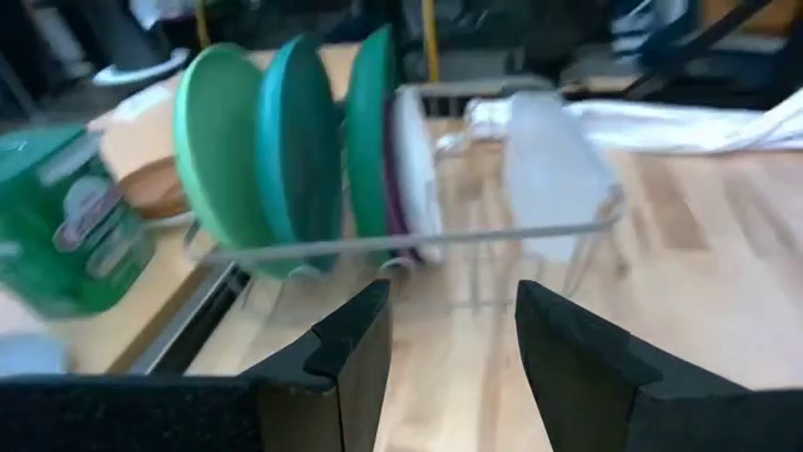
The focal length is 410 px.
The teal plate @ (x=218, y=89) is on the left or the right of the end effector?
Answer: Left, that's it.
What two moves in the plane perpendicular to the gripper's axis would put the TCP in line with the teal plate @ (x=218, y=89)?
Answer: Move the gripper 18.4 centimetres left and 5.0 centimetres up.
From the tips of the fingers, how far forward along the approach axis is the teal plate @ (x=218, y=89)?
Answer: The teal plate @ (x=218, y=89) is 29.8 centimetres ahead.
